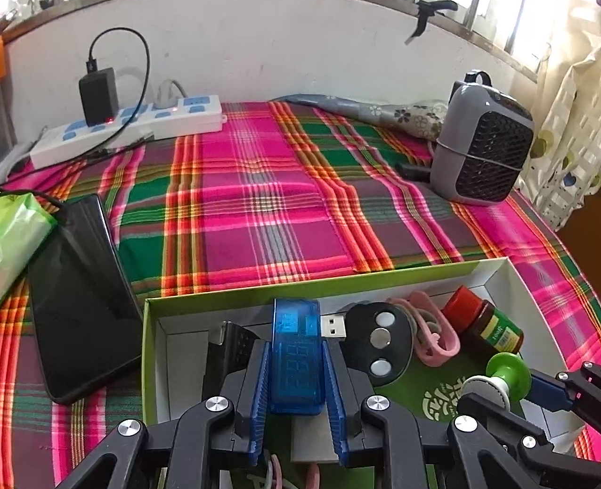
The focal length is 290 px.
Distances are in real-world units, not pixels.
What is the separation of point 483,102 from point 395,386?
24.2cm

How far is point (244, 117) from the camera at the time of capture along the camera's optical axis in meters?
0.351

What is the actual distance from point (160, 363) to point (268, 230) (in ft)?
0.387

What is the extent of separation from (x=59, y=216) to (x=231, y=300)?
17.5 cm

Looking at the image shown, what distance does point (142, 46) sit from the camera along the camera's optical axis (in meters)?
0.298

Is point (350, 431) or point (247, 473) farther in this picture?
point (247, 473)

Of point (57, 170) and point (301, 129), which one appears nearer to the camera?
point (57, 170)

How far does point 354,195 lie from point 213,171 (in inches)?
4.96

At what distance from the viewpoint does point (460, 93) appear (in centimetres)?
21.1

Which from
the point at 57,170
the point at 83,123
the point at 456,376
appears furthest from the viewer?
the point at 83,123

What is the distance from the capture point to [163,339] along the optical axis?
13.1 cm

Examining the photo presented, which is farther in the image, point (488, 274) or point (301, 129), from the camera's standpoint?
point (301, 129)

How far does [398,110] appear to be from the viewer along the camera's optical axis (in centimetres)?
36.8

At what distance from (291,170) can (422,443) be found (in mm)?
244

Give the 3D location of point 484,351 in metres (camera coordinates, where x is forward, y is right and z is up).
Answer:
(0.141, 0.113, -0.062)

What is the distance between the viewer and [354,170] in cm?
28.6

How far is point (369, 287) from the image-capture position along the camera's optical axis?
0.500ft

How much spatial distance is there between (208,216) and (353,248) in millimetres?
108

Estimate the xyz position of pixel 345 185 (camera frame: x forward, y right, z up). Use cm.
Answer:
(25.6, 4.0, 5.4)

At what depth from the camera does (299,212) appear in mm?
224

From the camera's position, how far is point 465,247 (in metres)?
0.231

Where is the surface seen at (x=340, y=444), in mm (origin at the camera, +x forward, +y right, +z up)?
(62, 11, -52)

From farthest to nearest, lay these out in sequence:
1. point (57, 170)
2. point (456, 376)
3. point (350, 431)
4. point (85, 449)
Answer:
1. point (57, 170)
2. point (456, 376)
3. point (85, 449)
4. point (350, 431)
